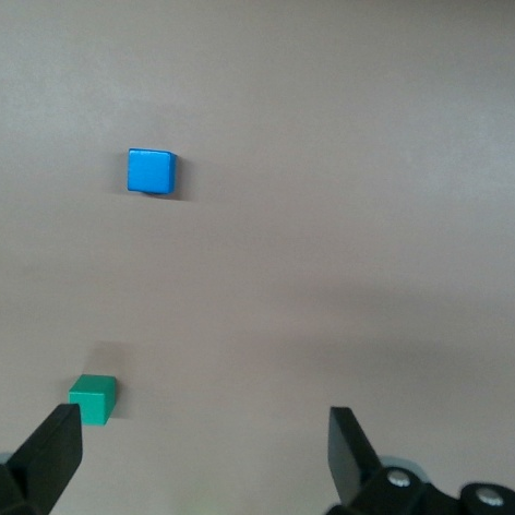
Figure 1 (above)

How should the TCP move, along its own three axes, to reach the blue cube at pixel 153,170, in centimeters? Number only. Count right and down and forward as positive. [-8.5, -13.0, +35.4]
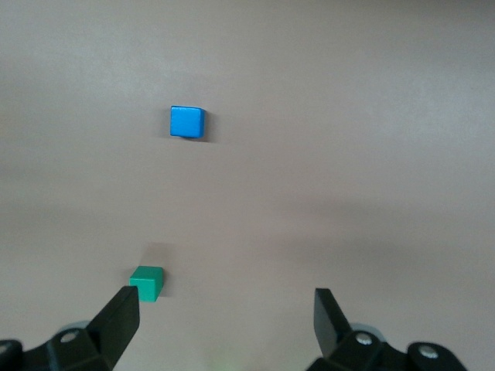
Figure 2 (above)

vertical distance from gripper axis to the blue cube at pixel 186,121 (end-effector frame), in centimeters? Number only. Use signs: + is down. -12.8
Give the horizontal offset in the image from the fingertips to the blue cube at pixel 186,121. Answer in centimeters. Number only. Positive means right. -9.0
